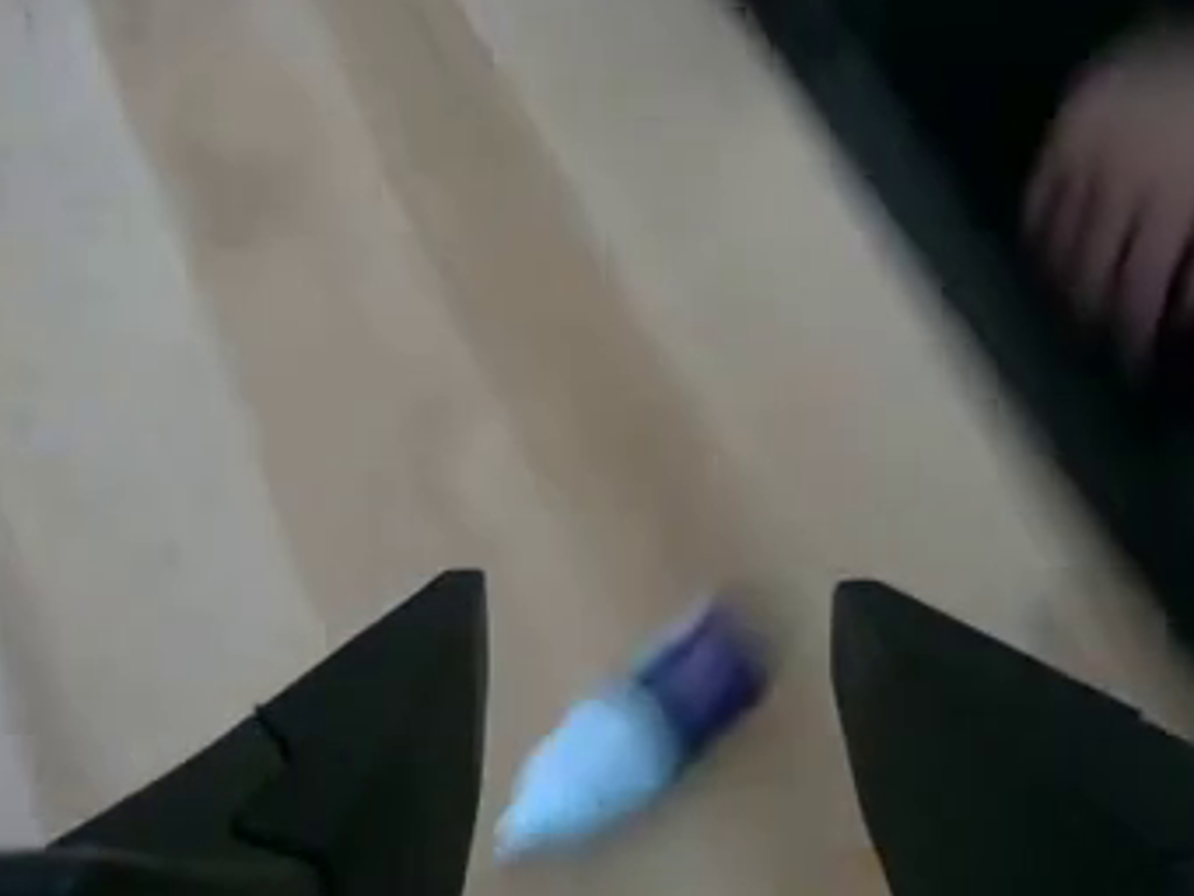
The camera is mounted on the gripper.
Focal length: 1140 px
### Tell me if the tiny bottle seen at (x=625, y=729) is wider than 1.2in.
no

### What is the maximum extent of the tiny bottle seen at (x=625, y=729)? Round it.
5cm

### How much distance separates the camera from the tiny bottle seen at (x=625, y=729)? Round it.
17cm

